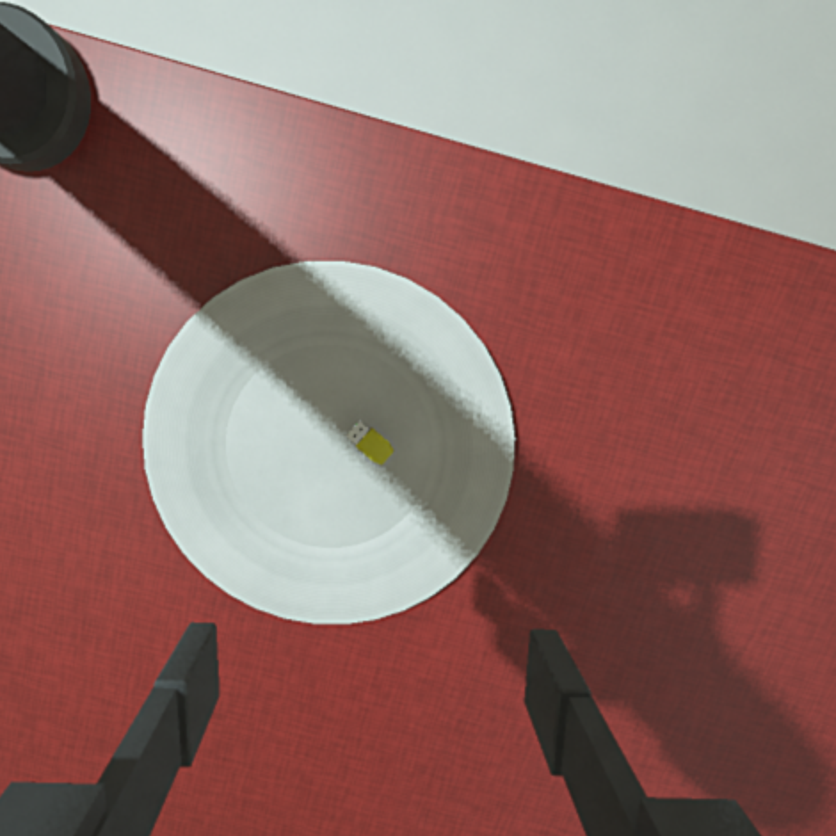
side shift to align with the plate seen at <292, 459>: Left by 6 cm
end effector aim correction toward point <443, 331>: Right by 4 cm; up by 7 cm
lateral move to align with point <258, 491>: Left by 8 cm
